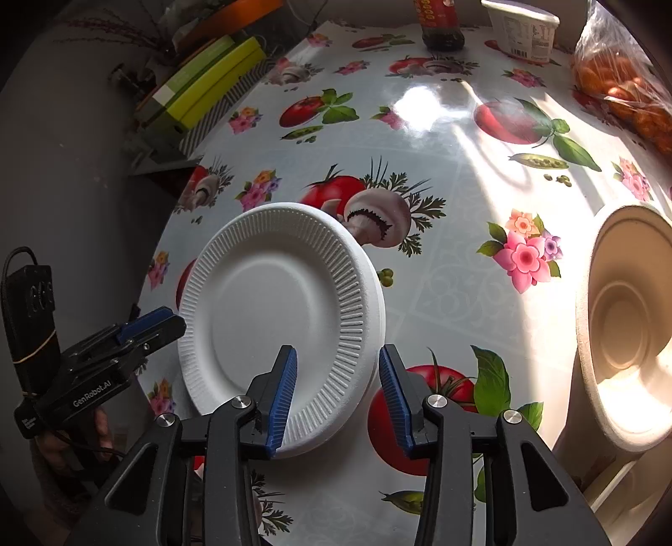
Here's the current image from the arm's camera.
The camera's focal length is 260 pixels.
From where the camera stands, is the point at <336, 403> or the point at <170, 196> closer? The point at <336, 403>
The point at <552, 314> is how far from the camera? 0.112 metres
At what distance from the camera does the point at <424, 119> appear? 0.196 metres
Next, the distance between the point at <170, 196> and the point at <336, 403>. 1.172 metres
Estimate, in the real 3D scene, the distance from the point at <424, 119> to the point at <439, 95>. 0.052 metres
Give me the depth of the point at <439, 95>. 0.201 metres
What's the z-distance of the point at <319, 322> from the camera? 0.152 metres
